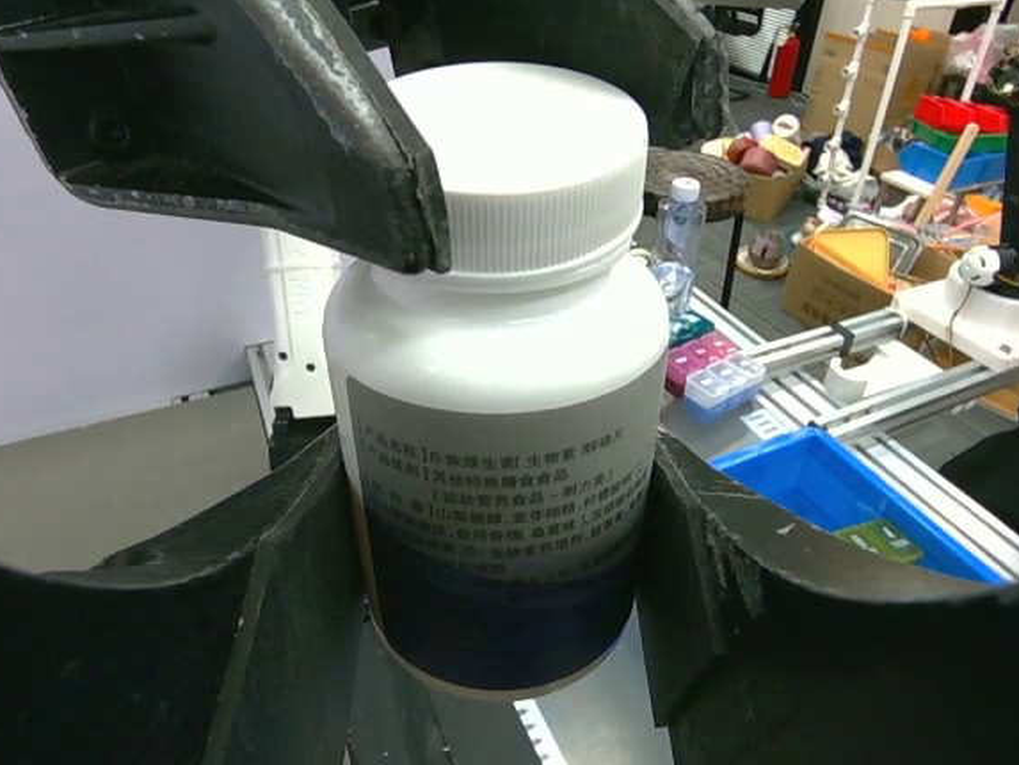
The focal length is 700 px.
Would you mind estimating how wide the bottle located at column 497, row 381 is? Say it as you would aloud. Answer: five centimetres
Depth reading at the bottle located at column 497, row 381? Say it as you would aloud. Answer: eight centimetres
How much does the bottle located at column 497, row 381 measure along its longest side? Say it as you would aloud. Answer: ten centimetres
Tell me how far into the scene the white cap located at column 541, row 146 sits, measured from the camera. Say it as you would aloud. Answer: eight centimetres
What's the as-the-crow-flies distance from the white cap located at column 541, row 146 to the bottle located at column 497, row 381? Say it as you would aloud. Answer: three centimetres
